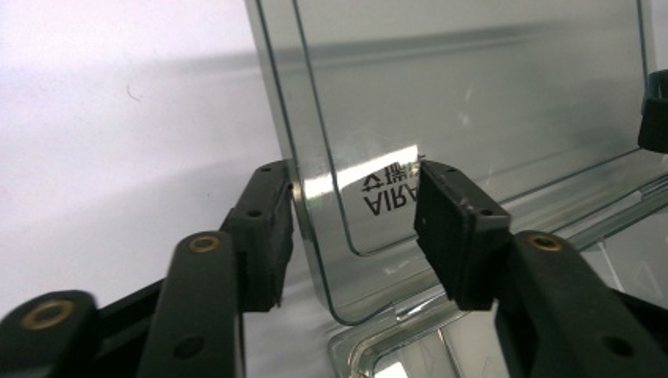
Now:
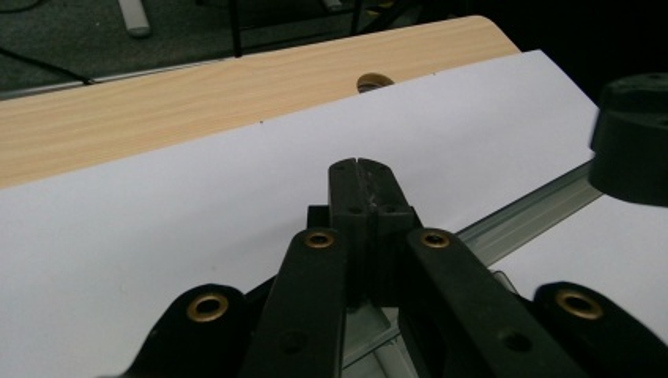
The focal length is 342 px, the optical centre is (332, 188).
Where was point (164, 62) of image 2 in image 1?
out of view
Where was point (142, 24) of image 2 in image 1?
out of view
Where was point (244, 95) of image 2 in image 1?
out of view
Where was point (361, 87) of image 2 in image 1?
out of view
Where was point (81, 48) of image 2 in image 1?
out of view
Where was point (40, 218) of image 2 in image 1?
out of view
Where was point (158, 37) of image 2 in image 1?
out of view
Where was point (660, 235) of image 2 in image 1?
out of view
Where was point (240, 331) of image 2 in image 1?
on the gripper
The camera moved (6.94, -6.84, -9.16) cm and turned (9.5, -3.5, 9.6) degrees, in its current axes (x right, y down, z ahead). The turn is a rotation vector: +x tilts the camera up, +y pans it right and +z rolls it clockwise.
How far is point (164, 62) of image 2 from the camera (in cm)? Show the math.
In image 1: out of view, so can't triangulate
Estimated depth ≈ 114.2 cm
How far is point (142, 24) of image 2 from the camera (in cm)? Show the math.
In image 1: out of view, so can't triangulate
Estimated depth ≈ 114.8 cm
